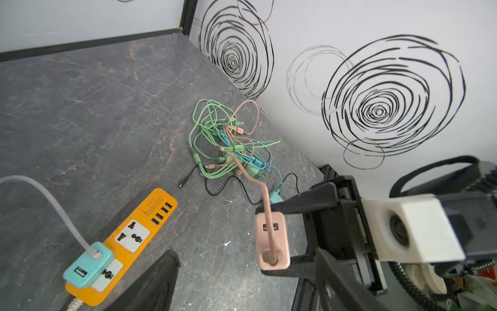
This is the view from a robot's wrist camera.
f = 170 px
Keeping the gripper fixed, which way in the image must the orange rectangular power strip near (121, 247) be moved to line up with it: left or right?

right

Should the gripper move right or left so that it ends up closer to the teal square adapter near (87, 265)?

left

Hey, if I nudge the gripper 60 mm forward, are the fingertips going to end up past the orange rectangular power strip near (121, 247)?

no

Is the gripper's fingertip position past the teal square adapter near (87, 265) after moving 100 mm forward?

yes

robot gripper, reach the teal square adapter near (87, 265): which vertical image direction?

down

